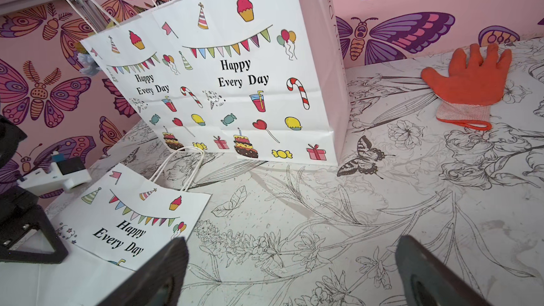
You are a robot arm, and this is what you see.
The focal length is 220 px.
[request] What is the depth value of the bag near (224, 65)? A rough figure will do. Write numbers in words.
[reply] Thirty centimetres
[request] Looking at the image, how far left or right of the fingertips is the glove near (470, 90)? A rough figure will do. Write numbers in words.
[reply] Right: thirty-one centimetres
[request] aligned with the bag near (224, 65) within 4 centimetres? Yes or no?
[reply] No
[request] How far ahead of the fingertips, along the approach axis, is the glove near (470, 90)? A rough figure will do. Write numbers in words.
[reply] Thirty centimetres
